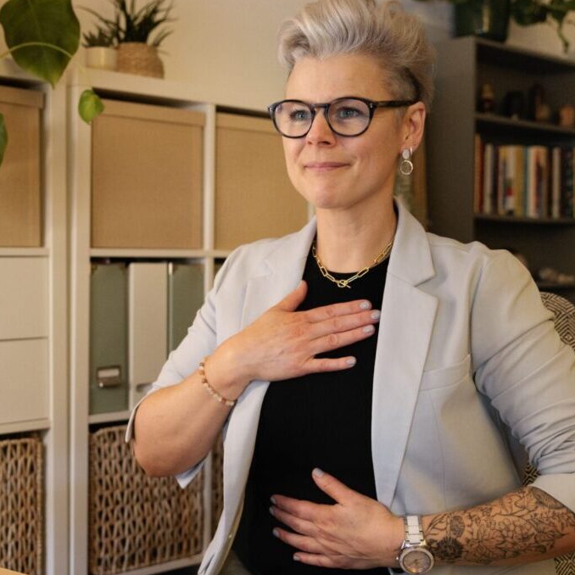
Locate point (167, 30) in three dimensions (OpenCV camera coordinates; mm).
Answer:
(-404, -867, 3537)

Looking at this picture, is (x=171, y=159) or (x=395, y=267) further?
(x=171, y=159)

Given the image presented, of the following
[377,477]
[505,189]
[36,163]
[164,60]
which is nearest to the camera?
[377,477]

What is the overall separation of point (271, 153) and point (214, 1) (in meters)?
0.73

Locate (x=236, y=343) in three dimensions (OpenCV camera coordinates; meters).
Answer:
(-0.08, 0.08, 1.53)

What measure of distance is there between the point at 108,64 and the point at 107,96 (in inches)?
3.8

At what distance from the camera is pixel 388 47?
161cm

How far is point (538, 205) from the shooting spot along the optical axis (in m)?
4.44

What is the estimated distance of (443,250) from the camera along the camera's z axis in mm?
1601

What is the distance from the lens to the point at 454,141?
4182mm

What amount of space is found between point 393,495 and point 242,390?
28 centimetres

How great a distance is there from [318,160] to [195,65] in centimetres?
216

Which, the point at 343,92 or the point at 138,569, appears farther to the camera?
the point at 138,569

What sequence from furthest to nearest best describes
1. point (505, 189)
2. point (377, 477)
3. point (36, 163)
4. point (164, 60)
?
point (505, 189), point (164, 60), point (36, 163), point (377, 477)

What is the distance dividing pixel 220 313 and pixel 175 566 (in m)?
1.57

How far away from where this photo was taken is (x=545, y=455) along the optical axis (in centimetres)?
143

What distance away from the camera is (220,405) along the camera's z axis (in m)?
1.57

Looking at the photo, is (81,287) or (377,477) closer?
(377,477)

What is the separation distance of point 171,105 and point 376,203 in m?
1.67

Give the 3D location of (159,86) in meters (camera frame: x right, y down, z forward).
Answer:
(-0.37, -0.58, 3.03)

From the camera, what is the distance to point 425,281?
1.56 meters

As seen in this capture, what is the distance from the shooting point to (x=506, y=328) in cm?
149

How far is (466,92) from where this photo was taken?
415 centimetres
